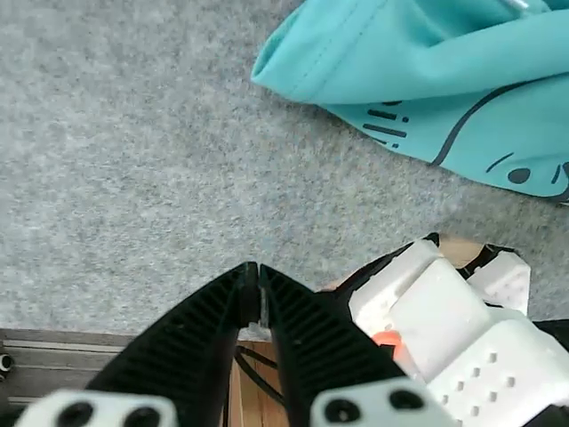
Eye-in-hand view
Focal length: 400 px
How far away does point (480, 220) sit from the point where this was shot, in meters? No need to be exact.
0.22m.
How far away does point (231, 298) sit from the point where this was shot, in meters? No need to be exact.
0.11m.
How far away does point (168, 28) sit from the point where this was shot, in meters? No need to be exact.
0.16m.
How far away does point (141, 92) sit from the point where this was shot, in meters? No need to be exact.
0.17m.
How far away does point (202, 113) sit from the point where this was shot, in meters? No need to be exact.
0.17m.
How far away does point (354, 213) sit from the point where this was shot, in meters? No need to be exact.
0.20m.
